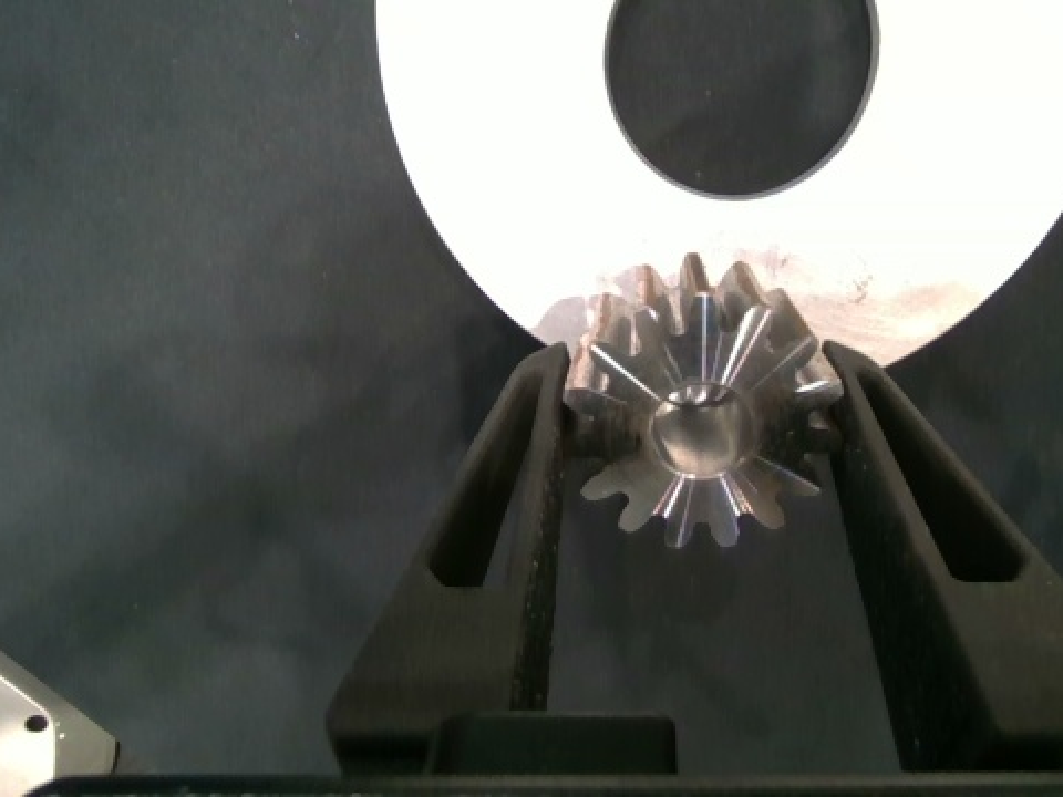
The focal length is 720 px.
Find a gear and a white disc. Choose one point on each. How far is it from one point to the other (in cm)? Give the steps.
Gear: at (700, 379), depth ~ 10.7 cm
White disc: at (904, 231), depth ~ 14.1 cm
Difference in the image plane ~ 5.3 cm
Depth difference = 14.1 - 10.7 = 3.4 cm
Total distance = sqrt(difference in the image plane**2 + depth difference**2) = sqrt(5.3**2 + 3.4**2) = 6.3 cm
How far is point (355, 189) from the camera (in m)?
0.156
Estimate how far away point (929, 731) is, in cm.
7.6
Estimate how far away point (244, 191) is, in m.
0.158
